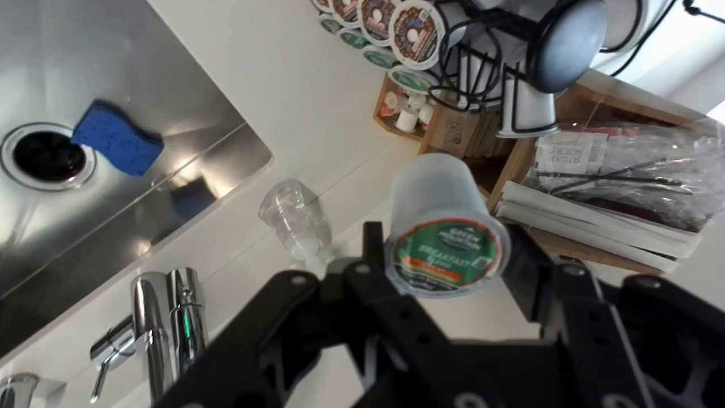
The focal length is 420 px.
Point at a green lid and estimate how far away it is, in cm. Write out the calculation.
Location: (448, 255)
Opposite edges: (394, 271), (499, 238)
Size in the image = √((499 − 394)² + (271 − 238)²) = 110 px
Real size ≈ 3.9 cm
Depth = focal length × real size ÷ size in the image = 420 × 3.9 ÷ 110 = 14.9 cm
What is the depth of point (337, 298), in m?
0.117
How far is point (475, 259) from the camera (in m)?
0.147
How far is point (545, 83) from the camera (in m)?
0.291
